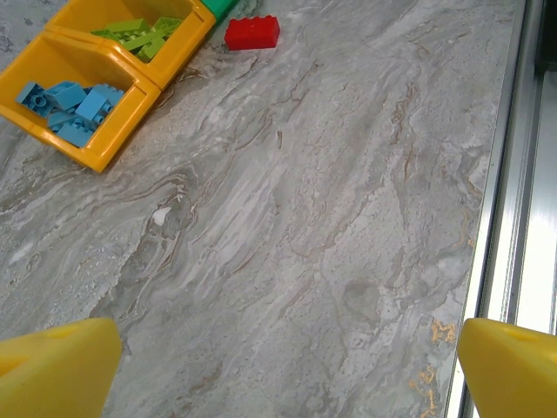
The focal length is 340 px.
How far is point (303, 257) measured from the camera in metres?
0.301

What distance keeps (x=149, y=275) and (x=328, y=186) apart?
7.64 inches

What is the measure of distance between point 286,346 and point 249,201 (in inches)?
5.47

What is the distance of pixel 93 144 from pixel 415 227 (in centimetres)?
33.6

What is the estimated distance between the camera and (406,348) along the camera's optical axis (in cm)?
25.1

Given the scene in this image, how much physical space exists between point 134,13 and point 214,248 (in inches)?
15.42

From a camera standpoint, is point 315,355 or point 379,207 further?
point 379,207

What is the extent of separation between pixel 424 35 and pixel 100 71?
0.382m

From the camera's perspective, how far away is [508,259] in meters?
0.261

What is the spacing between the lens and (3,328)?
1.152 ft

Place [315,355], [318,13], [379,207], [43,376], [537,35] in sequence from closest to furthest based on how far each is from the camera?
1. [43,376]
2. [315,355]
3. [379,207]
4. [537,35]
5. [318,13]

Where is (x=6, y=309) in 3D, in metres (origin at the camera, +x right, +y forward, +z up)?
(-0.294, 0.360, -0.106)

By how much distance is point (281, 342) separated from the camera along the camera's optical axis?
0.904 ft

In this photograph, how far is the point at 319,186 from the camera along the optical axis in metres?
0.325

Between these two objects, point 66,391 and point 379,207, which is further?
point 379,207

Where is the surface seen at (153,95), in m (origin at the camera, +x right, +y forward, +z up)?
(-0.150, 0.394, 0.132)

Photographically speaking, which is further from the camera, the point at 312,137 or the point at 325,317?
the point at 312,137

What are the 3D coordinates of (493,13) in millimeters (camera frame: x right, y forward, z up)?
(223, 358, 208)

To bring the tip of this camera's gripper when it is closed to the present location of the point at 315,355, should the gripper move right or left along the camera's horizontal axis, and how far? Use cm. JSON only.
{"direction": "right", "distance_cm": 2.4}

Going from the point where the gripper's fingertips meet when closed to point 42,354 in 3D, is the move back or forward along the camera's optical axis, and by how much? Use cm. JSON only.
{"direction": "back", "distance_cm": 2.3}

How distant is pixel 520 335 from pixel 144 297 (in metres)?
0.313

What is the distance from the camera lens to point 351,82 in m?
0.368

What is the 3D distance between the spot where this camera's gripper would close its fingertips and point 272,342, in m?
0.199

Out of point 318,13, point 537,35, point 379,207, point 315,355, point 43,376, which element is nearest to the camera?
point 43,376

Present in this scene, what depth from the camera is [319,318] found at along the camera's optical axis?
27.6cm

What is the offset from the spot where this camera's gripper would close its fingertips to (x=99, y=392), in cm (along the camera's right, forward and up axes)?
(-4.8, -0.7, -1.1)

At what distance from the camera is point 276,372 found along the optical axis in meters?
0.267
